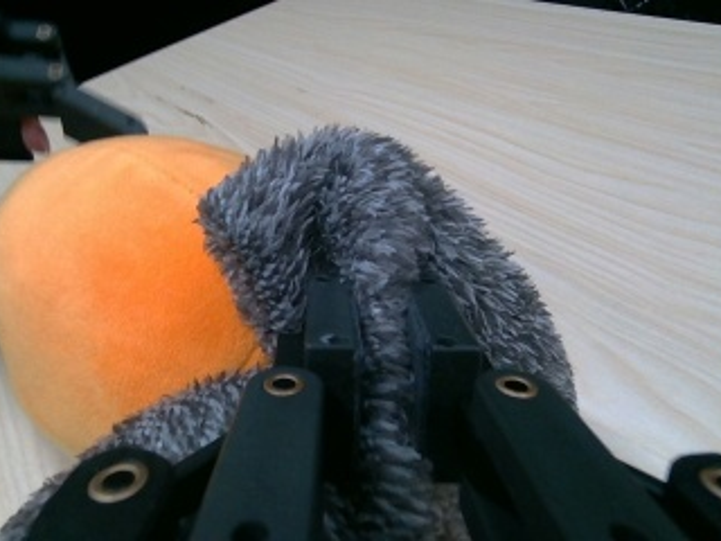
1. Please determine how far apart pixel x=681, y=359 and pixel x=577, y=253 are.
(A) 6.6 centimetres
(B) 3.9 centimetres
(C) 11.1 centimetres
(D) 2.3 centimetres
(A) 6.6 centimetres
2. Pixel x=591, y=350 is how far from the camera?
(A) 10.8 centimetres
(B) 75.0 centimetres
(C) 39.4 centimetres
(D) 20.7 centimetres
(D) 20.7 centimetres
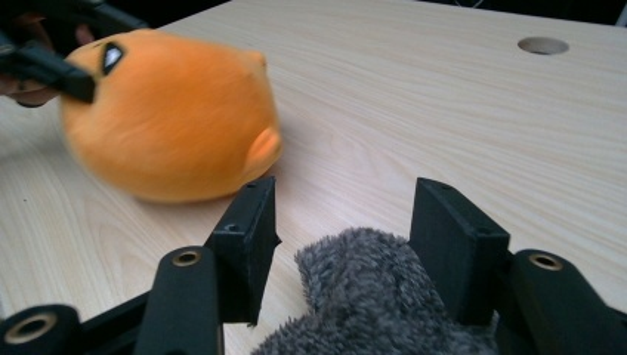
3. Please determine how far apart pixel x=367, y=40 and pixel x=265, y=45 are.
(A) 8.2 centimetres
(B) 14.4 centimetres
(B) 14.4 centimetres
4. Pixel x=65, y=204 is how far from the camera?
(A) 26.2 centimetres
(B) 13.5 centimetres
(A) 26.2 centimetres
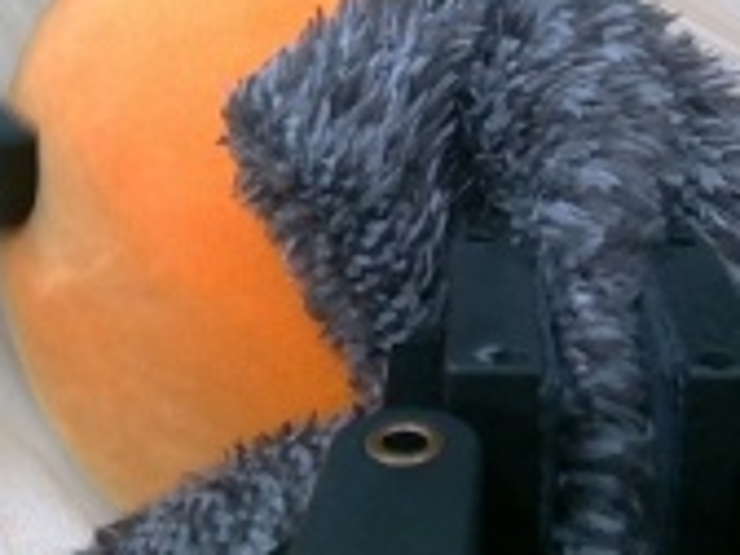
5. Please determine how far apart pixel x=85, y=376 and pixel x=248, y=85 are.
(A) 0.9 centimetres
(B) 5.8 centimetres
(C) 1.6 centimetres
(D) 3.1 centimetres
(B) 5.8 centimetres
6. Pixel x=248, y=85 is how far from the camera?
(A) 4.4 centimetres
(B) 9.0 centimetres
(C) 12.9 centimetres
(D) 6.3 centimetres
(C) 12.9 centimetres
